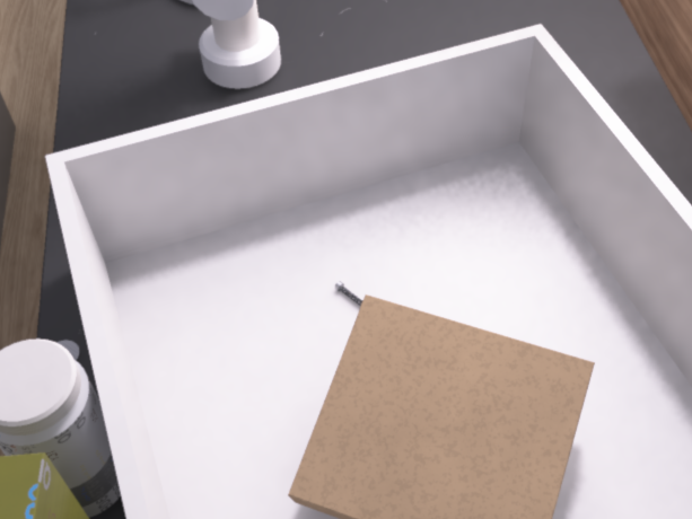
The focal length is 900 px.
<question>The surface at (266, 292) is it farther from camera than the box seen at (445, 438)? Format: JSON</question>
<answer>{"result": true}</answer>
<question>What's the z-distance of the jar seen at (50, 416) from the camera (centimeters)? Format: JSON</question>
<answer>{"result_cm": 50.7}</answer>
<question>the depth at the surface at (455, 175) (centimeters)? Format: JSON</question>
<answer>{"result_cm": 78.5}</answer>
<question>Find the distance between the surface at (562, 227) and the camera. In centimeters, please. Format: JSON</question>
<answer>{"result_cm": 74.3}</answer>
<question>Let me know the depth of the surface at (404, 304). In centimeters, please. Format: JSON</question>
<answer>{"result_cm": 70.0}</answer>
<question>Need depth of the surface at (47, 482) from the camera. In centimeters, please. Format: JSON</question>
<answer>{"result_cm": 42.7}</answer>
